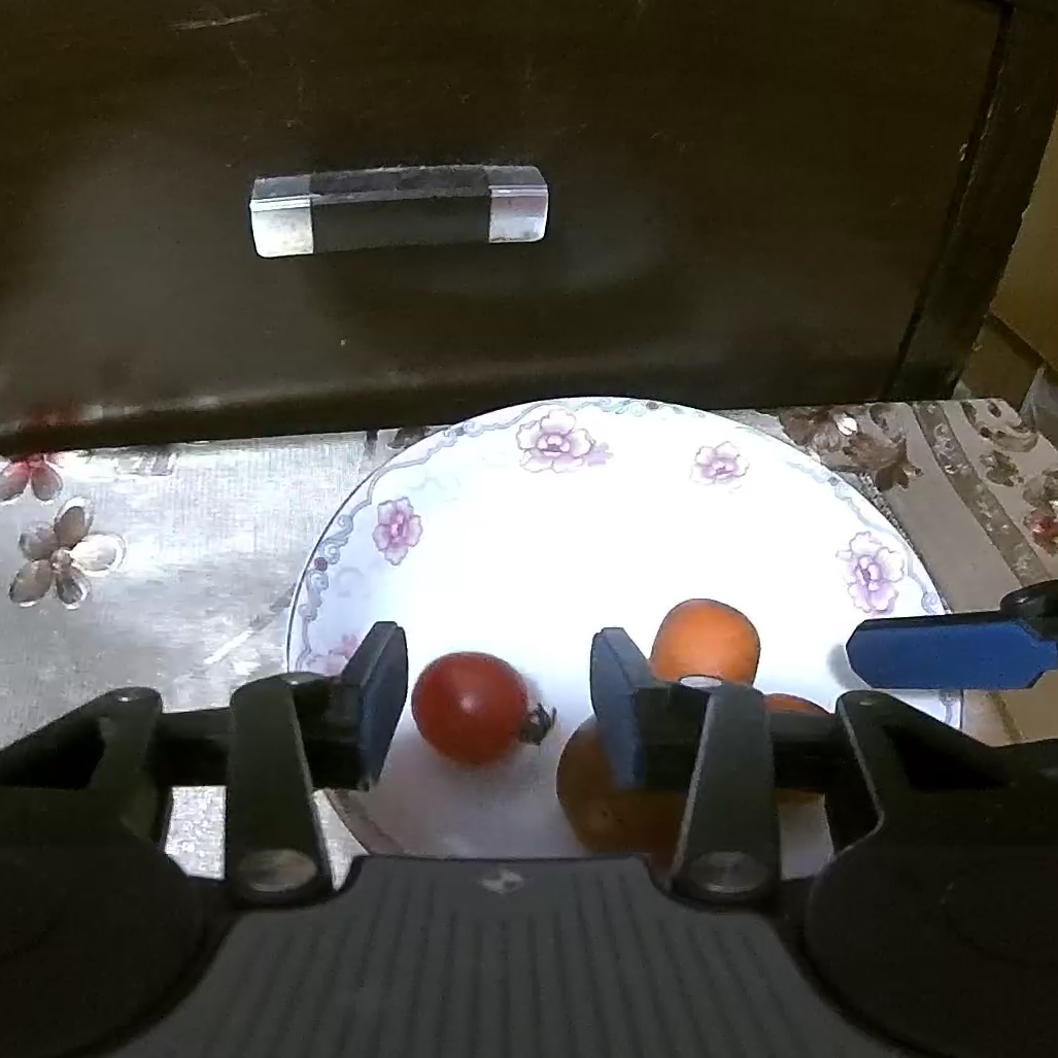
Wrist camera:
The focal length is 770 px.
- camera range to the metal handle (millimeters): 220
- camera range to the orange (millimeters): 182
- camera range to the red tomato (millimeters): 175
- camera range to the white floral plate (millimeters): 254
- the red tomato grip opening (millimeters): 28
